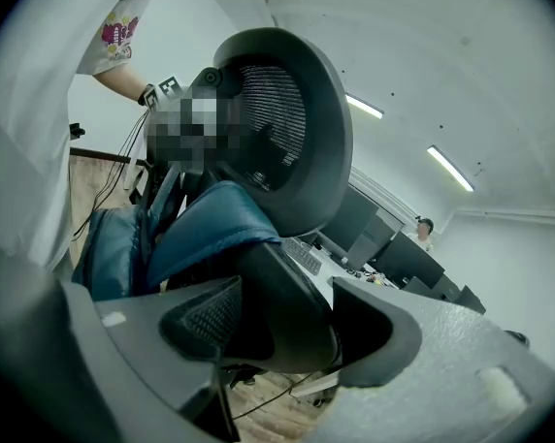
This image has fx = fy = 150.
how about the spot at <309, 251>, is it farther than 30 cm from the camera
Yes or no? Yes
